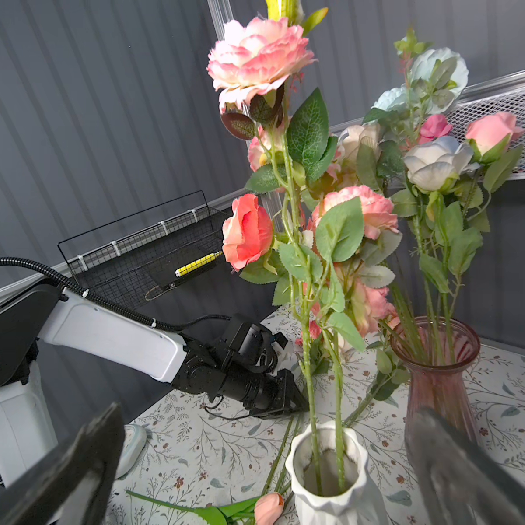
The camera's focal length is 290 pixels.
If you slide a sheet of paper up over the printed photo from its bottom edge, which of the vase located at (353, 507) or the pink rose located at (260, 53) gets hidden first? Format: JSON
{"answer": "the vase"}
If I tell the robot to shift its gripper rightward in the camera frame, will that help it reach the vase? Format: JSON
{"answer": "yes"}
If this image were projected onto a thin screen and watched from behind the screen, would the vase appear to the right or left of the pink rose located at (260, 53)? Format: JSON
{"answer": "left"}
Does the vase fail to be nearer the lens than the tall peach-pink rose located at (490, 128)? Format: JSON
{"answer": "no"}
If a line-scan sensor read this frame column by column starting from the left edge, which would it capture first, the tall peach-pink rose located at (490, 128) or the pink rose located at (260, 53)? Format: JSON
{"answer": "the pink rose"}
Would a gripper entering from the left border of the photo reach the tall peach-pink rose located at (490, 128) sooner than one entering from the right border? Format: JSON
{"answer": "no"}
